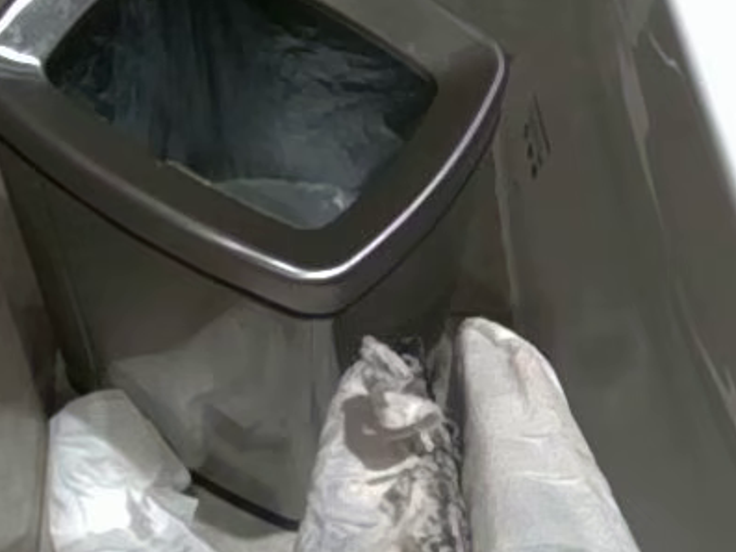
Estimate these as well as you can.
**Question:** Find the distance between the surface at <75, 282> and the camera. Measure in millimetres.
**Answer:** The camera is 692 millimetres from the surface at <75, 282>.

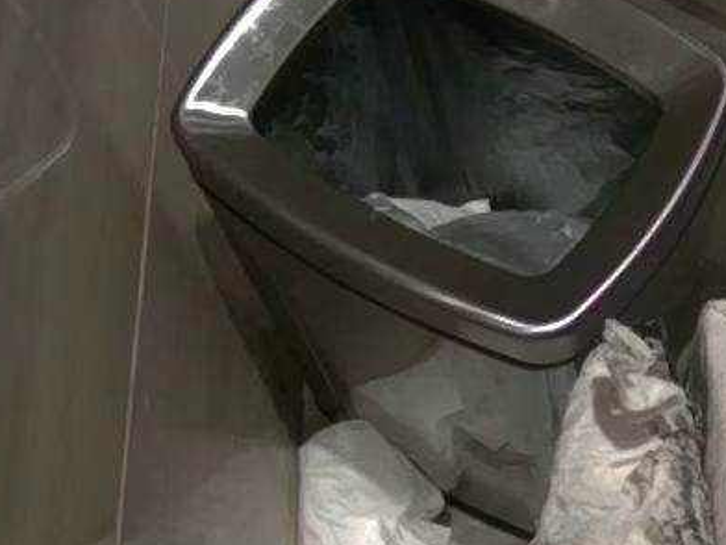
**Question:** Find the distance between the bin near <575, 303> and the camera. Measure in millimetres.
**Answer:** The camera is 531 millimetres from the bin near <575, 303>.

